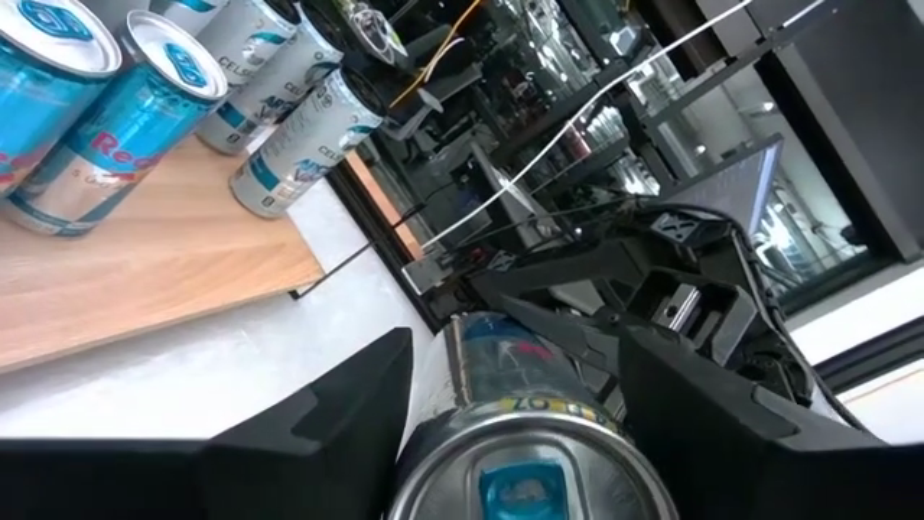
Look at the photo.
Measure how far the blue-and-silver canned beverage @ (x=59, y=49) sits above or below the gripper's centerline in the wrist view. 0.072 metres up relative to the gripper axis.
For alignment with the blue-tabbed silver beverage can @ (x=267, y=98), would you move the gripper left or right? From what I can see, left.
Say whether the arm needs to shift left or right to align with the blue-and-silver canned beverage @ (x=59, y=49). Should be left.
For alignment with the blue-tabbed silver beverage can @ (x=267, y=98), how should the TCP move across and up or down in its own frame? Go 0.188 metres left and 0.053 metres up.
